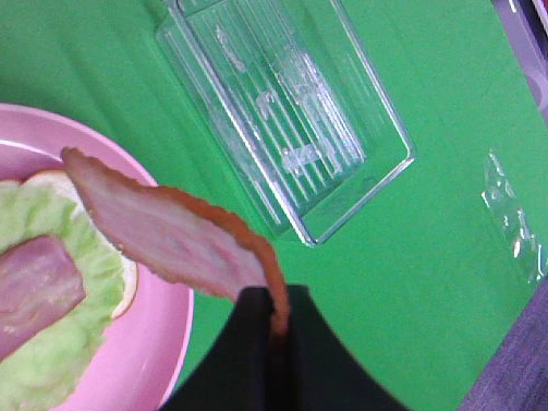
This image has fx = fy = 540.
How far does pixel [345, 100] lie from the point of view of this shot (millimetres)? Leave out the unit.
458
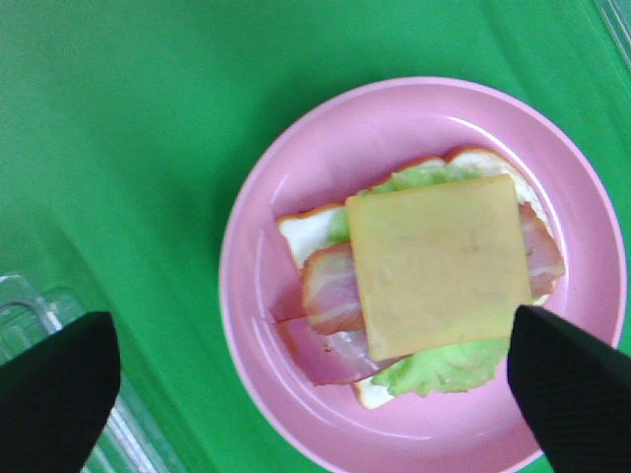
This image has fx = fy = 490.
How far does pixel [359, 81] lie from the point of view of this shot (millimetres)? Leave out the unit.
267
